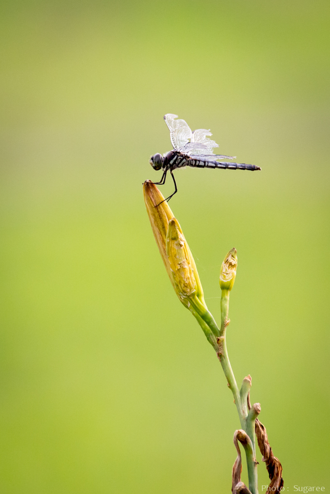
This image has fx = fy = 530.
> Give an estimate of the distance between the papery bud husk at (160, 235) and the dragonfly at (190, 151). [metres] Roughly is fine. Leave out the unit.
0.05
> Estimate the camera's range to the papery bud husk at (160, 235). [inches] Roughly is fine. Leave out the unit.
7
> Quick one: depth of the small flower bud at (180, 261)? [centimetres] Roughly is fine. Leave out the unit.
18
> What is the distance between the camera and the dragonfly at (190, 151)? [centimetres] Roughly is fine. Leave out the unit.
22
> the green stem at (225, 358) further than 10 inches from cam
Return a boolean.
False
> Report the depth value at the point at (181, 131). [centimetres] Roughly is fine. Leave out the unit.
23
